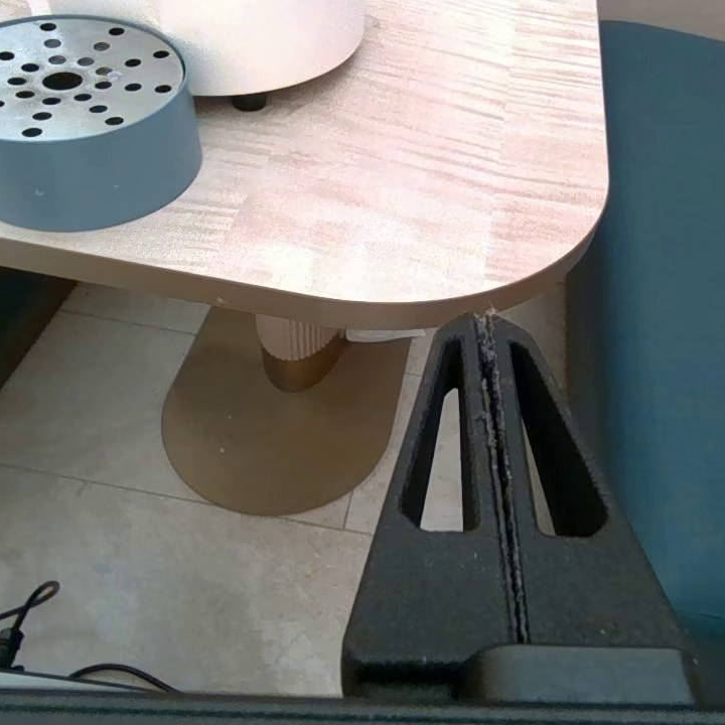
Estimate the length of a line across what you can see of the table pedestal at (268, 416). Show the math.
Physical span: about 39.5 cm
Edges: (166, 399), (388, 436)
Apparent span = sqrt((388 - 166)^2 + (436 - 399)^2) = 225 px
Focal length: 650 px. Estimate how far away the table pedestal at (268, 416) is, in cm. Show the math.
Depth = focal length * physical span / apparent span = 650 * 39.5 / 225 = 114.1 cm
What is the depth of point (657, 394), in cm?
66.5
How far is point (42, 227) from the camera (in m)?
0.30
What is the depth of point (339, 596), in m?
0.95
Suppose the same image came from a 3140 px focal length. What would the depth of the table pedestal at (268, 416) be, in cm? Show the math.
Depth = focal length * physical span / apparent span = 3140 * 39.5 / 225 = 551.2 cm
